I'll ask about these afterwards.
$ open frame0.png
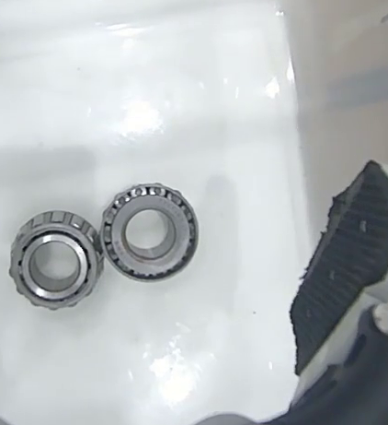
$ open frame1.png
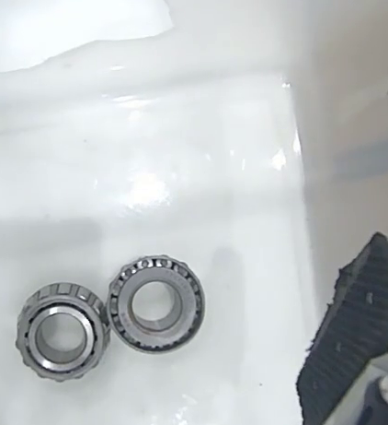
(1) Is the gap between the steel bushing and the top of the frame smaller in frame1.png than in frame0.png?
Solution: no
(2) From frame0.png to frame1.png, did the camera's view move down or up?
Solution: up
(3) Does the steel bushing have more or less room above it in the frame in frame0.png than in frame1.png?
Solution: less
